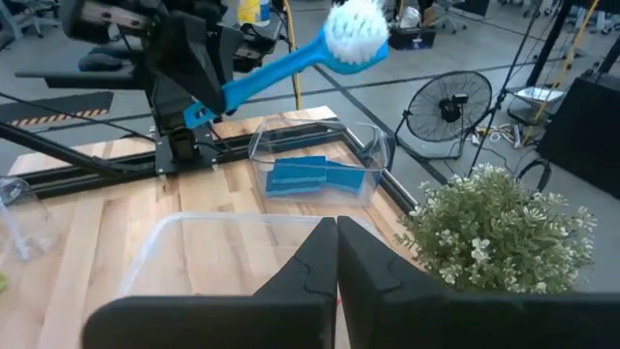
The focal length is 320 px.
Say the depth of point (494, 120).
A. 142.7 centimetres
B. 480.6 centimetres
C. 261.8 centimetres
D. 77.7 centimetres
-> C.
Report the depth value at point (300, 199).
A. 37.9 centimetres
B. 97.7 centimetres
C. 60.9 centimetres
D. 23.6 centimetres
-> C.
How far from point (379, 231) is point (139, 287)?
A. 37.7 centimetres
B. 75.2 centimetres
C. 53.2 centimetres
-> A.
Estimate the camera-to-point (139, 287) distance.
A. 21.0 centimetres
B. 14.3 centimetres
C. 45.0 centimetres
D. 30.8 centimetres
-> D.
